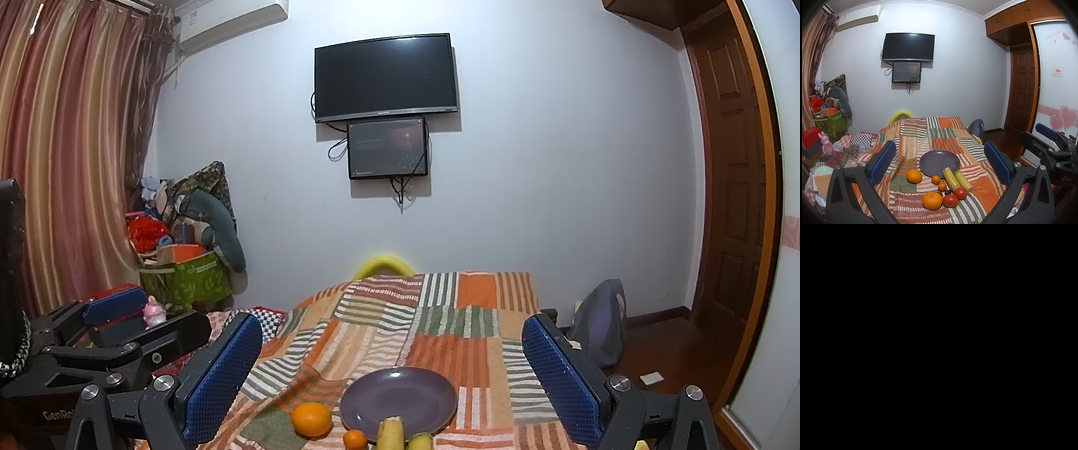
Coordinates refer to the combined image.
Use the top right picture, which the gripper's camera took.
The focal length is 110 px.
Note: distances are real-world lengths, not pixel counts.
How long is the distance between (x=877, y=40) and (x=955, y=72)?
1.32m

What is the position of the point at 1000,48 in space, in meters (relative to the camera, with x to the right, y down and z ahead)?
(1.298, -1.355, 1.728)

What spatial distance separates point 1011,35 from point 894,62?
2048mm

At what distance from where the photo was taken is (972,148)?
602mm

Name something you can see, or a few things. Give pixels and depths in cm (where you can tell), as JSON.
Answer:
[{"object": "green box", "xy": [831, 122]}, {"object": "empty purple plate", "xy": [939, 162], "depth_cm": 47.8}, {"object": "wooden door", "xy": [1022, 89], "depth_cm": 159.6}, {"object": "cloth-covered table", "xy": [914, 134], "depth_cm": 69.0}, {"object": "TV", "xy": [909, 47], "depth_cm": 121.6}]

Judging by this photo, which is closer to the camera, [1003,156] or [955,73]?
[1003,156]

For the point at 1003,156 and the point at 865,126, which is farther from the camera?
the point at 865,126

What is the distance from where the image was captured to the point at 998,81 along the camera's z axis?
1.89 metres

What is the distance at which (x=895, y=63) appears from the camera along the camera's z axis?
1.22m

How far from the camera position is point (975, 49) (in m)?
1.57

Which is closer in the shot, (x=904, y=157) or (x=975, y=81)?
(x=904, y=157)

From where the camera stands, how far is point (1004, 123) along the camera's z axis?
2.13 metres

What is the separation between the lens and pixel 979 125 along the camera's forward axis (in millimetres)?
1653

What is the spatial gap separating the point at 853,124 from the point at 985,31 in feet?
9.56

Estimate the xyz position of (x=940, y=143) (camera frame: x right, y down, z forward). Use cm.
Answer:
(0.1, 20.2, 65.3)

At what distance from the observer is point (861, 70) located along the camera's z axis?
113.7 centimetres

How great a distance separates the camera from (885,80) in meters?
1.30

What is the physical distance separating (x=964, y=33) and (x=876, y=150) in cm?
201.0
